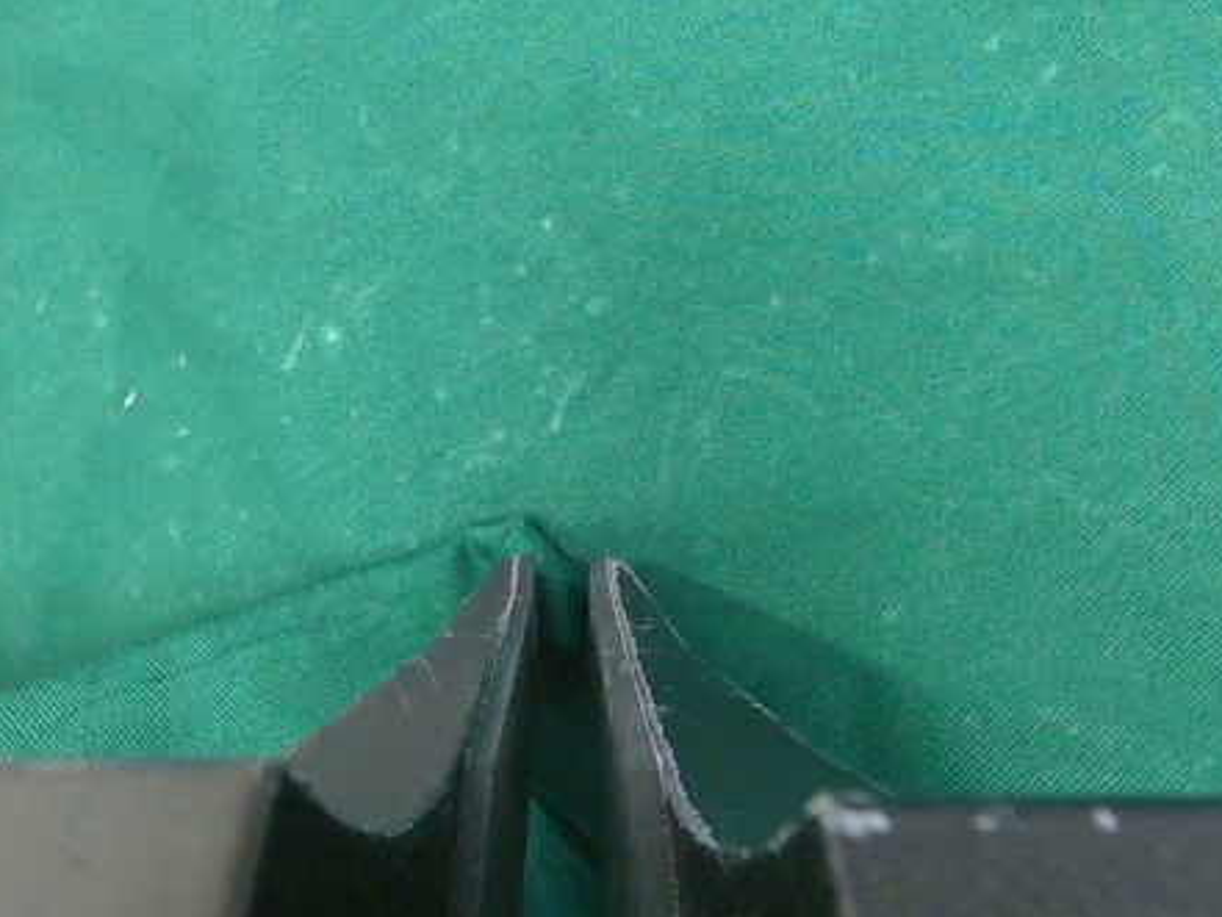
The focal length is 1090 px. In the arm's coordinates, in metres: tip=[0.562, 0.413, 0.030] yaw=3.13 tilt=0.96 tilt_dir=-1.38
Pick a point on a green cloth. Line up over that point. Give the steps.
Green cloth: pixel (234, 209)
Where the gripper would land: (557, 586)
Error right in the image ~ -0.051 m
Error up in the image ~ 0.056 m
Image right, in the arm's axes = (cos(yaw), sin(yaw)) = (cos(3.13), sin(3.13)) = (-1.000, 0.012)
Image up, in the arm's axes = (-sin(yaw), cos(yaw)) = (-0.012, -1.000)
Move = error right * image right + error up * image up = -0.051 * (-1.000, 0.012) + 0.056 * (-0.012, -1.000) = (0.050, -0.057) m
Goal = tip + move = (0.562, 0.413) + (0.050, -0.057) = (0.612, 0.356) m
Length of the move = sqrt(0.050**2 + (-0.057)**2) = 0.076 m
Lined up before the move (within 0.02 m)? 0.076 >= 0.02, so no
